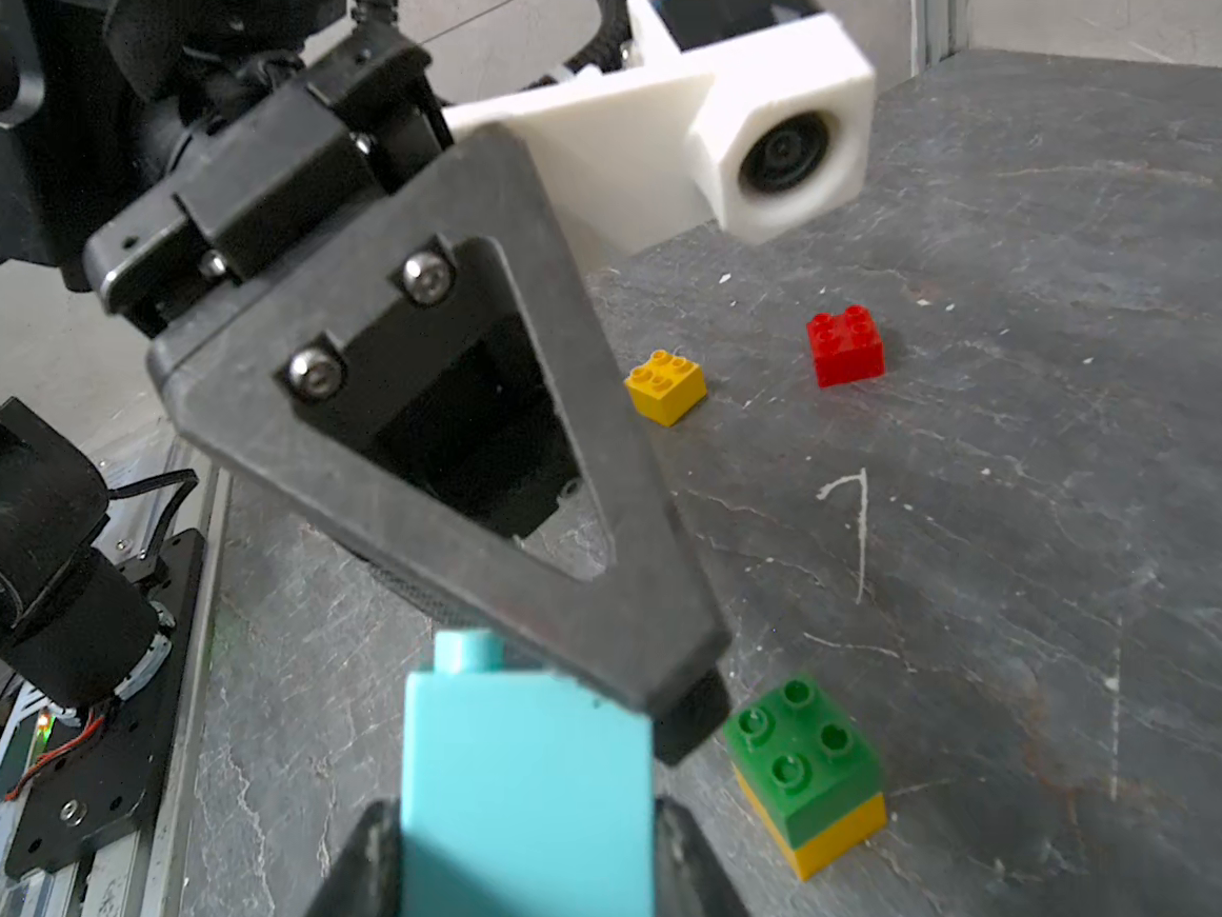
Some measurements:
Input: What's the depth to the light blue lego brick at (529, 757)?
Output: 8.4 centimeters
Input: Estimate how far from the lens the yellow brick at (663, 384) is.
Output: 38.4 centimeters
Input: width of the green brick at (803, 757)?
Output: 3.3 centimeters
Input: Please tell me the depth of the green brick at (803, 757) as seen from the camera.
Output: 19.8 centimeters
